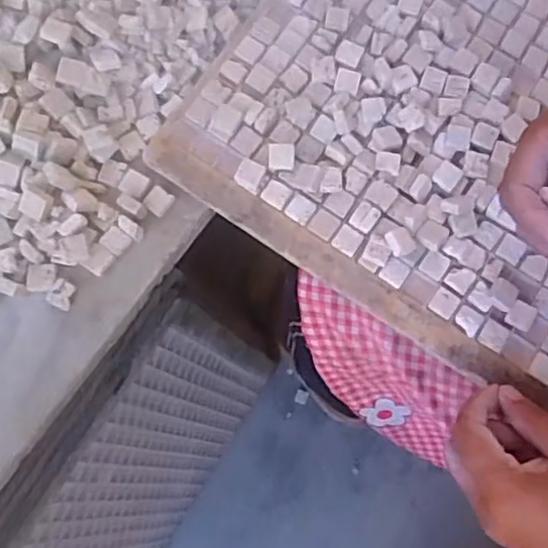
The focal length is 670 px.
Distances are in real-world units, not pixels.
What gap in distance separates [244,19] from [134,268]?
0.174m

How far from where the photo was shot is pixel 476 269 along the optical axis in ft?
1.306

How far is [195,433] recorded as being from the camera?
29.74 inches

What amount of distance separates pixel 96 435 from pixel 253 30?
1.132 ft

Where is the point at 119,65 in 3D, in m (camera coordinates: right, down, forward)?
(-0.093, -0.129, 0.422)

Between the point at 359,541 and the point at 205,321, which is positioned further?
the point at 359,541

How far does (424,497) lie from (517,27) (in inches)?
22.88

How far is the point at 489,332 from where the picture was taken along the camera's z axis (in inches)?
15.40

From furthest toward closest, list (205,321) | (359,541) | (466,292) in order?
(359,541), (205,321), (466,292)

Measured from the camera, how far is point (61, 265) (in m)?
0.422

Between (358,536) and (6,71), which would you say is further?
(358,536)

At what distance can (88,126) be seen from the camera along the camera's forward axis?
16.65 inches

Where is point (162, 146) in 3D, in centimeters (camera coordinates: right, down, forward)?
(-6.7, -8.0, 42.8)

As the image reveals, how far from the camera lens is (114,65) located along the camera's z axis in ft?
1.385

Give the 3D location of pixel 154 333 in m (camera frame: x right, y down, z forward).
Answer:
(-0.094, 0.047, 0.572)

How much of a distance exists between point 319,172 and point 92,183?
0.140 m

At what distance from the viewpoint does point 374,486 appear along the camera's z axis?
0.826 meters

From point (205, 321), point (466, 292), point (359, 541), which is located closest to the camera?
point (466, 292)

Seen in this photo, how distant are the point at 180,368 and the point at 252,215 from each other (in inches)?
10.50

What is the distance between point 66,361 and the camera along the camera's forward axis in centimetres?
40.9

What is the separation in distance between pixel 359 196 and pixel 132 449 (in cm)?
35.7

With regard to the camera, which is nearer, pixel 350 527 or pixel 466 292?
pixel 466 292

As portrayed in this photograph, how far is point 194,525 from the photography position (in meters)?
0.853
